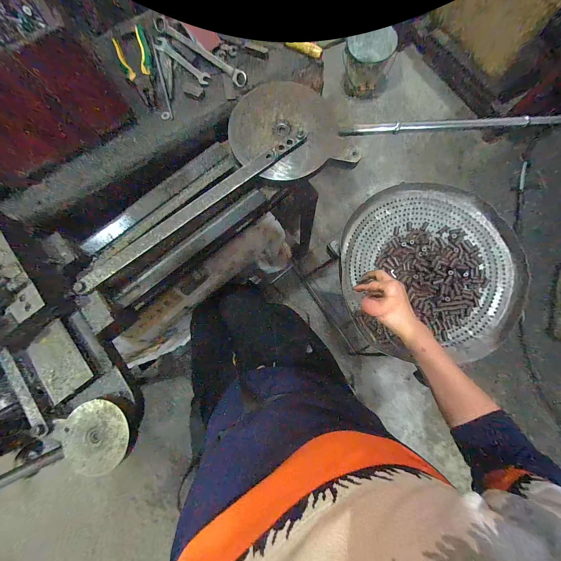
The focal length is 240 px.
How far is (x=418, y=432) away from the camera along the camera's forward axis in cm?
117.4

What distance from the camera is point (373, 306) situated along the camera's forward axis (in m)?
0.42

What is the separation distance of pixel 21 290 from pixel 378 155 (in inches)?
60.60

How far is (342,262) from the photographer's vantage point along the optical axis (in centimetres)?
55.7

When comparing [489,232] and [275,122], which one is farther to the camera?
[489,232]

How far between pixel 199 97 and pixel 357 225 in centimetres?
43.8

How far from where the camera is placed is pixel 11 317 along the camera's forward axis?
0.35 m

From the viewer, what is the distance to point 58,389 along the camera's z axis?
14.43 inches

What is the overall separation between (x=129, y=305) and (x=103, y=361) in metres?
0.10

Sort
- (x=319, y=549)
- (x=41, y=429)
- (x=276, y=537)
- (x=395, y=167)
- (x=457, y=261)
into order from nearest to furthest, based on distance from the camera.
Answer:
(x=319, y=549), (x=276, y=537), (x=41, y=429), (x=457, y=261), (x=395, y=167)

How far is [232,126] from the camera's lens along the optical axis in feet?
1.42

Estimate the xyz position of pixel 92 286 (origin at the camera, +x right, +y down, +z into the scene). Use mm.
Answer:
(-310, 9, 395)

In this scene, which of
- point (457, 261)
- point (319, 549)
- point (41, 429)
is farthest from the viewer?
point (457, 261)

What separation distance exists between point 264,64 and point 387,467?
680 millimetres

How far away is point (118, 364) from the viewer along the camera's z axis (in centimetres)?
39.0

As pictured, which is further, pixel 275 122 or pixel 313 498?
pixel 275 122

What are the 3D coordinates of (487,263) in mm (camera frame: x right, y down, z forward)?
(470, -38, 538)

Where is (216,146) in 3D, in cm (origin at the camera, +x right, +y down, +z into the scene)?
(-12.3, -25.8, 45.8)

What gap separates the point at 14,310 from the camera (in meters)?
0.35

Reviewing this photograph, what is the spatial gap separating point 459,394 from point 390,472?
8.83 inches

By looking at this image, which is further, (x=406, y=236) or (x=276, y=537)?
(x=406, y=236)

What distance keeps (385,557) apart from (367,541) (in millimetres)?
12

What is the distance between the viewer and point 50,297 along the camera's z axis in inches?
14.47
